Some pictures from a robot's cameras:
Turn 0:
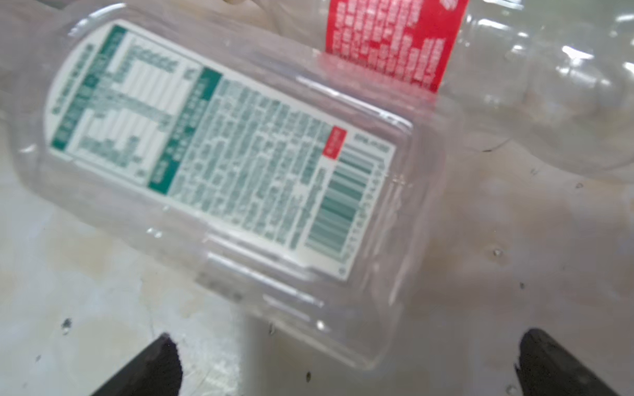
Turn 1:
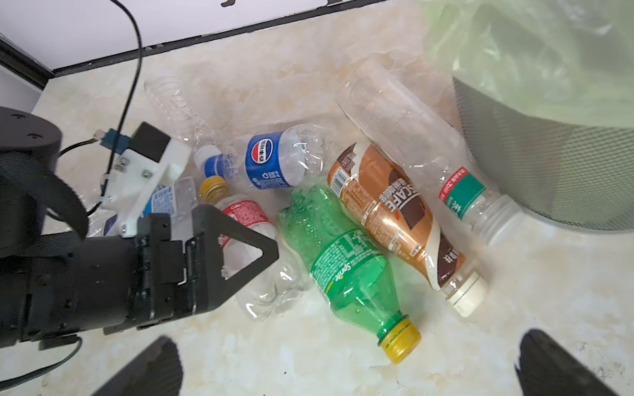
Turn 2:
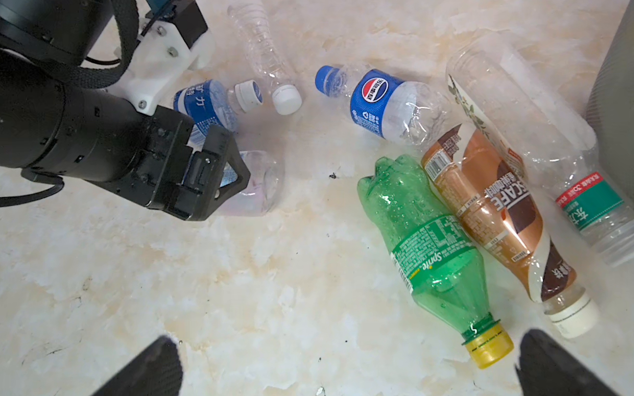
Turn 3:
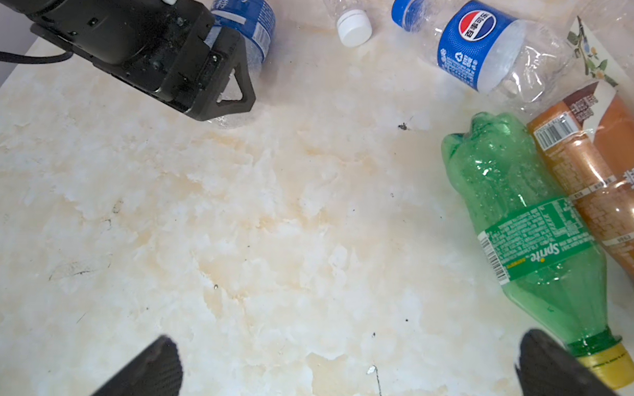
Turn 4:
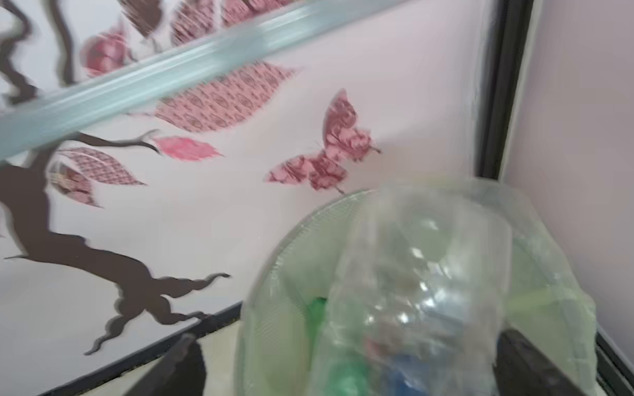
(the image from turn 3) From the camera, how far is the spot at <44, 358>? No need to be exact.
36 cm
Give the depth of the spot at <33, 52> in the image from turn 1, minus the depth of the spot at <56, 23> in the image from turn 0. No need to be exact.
62 cm
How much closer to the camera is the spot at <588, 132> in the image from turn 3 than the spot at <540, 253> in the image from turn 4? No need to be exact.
8 cm
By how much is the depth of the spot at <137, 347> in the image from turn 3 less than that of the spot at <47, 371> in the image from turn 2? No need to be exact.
7 cm
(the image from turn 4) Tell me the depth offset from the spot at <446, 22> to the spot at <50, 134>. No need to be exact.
-8 cm
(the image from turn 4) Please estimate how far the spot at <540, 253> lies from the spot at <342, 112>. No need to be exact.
30 cm
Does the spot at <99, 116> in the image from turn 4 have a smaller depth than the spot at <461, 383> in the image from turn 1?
no
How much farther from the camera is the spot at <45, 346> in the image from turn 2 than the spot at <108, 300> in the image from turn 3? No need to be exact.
6 cm
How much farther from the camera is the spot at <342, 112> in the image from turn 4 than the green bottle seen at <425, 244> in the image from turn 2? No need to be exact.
22 cm
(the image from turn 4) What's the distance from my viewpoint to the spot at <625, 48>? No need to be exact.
30 cm
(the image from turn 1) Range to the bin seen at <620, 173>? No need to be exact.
18 cm
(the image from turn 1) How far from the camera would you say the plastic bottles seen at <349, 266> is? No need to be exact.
29 cm
